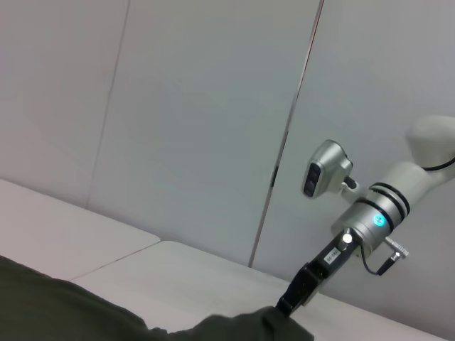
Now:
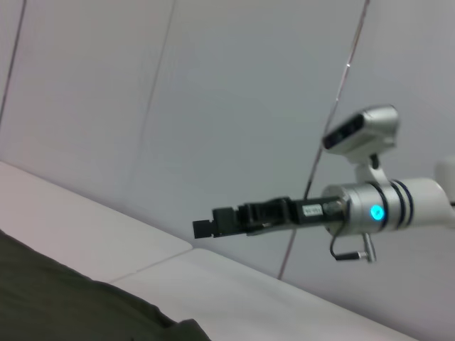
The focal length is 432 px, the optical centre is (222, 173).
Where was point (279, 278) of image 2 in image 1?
[250, 265]
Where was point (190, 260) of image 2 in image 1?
[157, 253]
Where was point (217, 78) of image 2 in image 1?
[178, 66]
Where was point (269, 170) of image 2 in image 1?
[235, 158]
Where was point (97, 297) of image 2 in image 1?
[57, 295]
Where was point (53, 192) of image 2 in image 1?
[13, 191]
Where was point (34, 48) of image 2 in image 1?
out of view
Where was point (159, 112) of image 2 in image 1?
[120, 103]
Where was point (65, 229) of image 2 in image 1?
[24, 227]
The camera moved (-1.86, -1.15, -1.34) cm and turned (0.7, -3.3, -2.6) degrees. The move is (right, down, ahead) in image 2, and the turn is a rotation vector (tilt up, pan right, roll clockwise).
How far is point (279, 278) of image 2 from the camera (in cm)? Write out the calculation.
Match in image 1: (250, 265)
Lens distortion: small
With the camera's turn undone = (250, 265) rotated by (-0.7, 3.3, 2.6) degrees = (271, 273)
Shift in x = 271 - 279 = -8 px, too small to triangulate
Estimated depth ~ 82.8 cm
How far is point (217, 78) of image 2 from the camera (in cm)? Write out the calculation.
Match in image 1: (178, 66)
Lens distortion: small
With the camera's turn undone = (178, 66) rotated by (-0.7, 3.3, 2.6) degrees = (208, 71)
Shift in x = 208 - 217 = -9 px, too small to triangulate
Estimated depth ~ 86.3 cm
